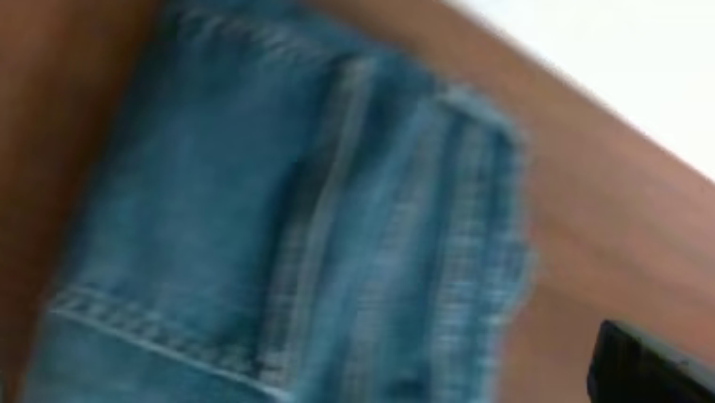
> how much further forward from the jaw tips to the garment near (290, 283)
That'd be 12.6 cm.
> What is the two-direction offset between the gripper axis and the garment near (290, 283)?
Go 0.2 cm to the left and 8.8 cm down.
